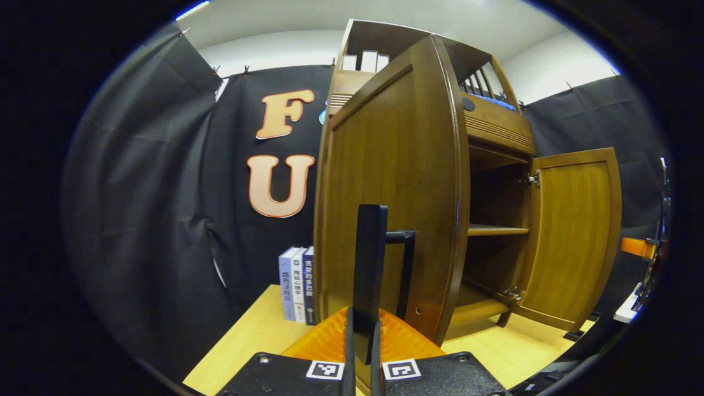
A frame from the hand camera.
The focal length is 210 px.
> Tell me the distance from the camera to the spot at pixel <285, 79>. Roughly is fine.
300 mm.
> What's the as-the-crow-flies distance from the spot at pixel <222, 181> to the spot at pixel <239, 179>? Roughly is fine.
34 mm.
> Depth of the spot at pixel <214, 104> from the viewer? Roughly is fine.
283 mm.
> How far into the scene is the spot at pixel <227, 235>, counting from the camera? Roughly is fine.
305 mm.
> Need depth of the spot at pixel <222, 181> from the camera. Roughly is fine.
296 mm.
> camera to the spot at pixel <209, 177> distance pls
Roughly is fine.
289 mm.
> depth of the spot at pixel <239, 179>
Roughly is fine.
301 mm.
